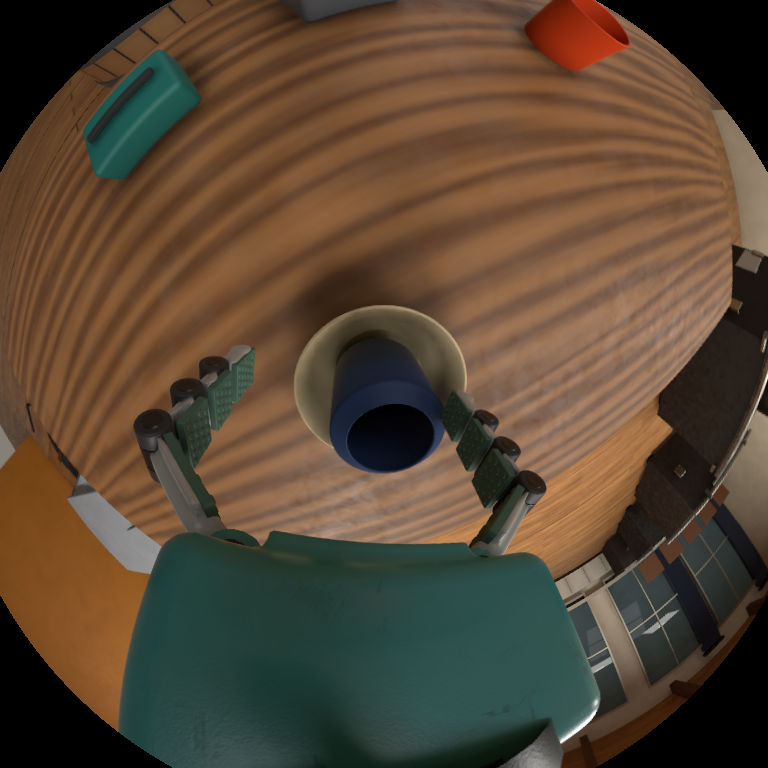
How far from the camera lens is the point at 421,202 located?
0.184 m

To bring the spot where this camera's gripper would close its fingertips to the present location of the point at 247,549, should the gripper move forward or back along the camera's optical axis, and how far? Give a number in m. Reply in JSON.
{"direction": "back", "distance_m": 0.114}

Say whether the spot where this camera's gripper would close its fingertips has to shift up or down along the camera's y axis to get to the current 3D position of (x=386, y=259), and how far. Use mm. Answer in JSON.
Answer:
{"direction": "up", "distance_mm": 106}

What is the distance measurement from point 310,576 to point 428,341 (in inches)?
8.31

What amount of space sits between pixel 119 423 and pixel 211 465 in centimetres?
17.4

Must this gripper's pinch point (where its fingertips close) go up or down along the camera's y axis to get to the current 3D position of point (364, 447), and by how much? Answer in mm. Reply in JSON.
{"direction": "down", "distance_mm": 51}

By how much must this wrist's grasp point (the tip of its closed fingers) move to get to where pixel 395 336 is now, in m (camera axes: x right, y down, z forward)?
(0.028, -0.043, 0.083)

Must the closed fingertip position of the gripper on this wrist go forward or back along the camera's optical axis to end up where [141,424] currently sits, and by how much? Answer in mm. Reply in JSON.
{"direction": "back", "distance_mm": 91}

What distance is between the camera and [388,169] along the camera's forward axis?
6.60 inches

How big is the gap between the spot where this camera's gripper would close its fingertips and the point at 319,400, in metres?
0.096

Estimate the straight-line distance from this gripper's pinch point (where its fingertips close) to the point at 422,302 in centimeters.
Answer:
11.9

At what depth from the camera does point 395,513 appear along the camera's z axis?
1.201 ft

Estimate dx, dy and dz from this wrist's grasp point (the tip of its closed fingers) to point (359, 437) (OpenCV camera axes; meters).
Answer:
(-0.003, 0.044, 0.070)

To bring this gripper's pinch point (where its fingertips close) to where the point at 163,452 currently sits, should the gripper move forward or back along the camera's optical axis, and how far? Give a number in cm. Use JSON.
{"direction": "back", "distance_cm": 9.3}

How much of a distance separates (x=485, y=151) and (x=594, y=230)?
0.509ft

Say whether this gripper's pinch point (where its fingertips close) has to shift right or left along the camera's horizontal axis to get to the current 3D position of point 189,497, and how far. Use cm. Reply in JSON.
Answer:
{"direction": "left", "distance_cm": 3.1}

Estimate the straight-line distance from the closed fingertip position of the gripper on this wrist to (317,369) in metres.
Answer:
0.089

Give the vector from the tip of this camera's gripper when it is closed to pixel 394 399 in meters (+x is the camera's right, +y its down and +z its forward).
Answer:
(0.023, 0.008, 0.005)

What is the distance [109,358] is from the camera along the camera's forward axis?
8.07 inches

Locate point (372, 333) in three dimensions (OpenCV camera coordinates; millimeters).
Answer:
(-10, -44, 228)
